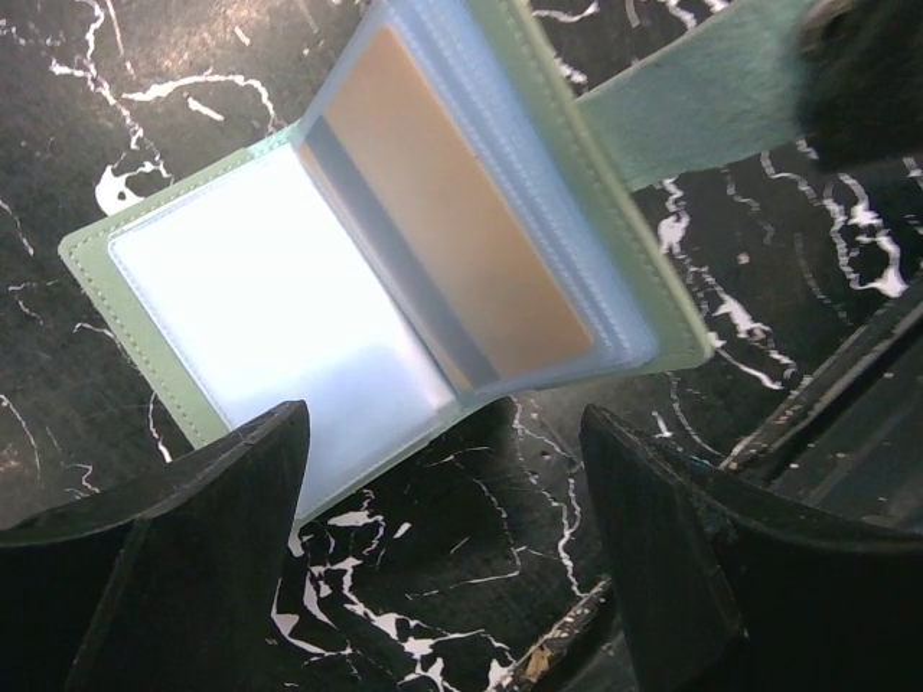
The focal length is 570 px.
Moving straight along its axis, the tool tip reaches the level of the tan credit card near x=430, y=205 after 0.03 m.
